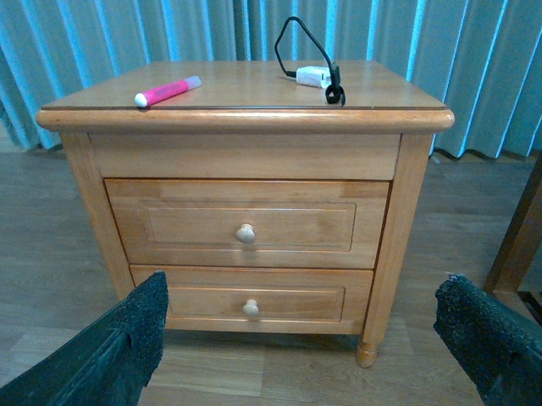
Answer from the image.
Is the camera more than 800 mm away from the spot at pixel [379, 110]? no
What is the depth value of the spot at pixel [141, 340] (millimetres)? The spot at pixel [141, 340] lies at roughly 83 mm from the camera.
Range to the spot at pixel [505, 348] (millimetres)? The camera sees the spot at pixel [505, 348] at a depth of 76 mm.
What distance separates the spot at pixel [161, 24] from the camera (millimetres)? The spot at pixel [161, 24] is at a depth of 1270 mm.
With the spot at pixel [279, 218] as zero, what's the depth of the spot at pixel [521, 309] (millimetres)? The spot at pixel [521, 309] sits deeper in the scene than the spot at pixel [279, 218], by 245 mm.
what is distance of the spot at pixel [62, 56] to the camera
In millimetres, please. The depth of the spot at pixel [62, 56] is 1372 mm.
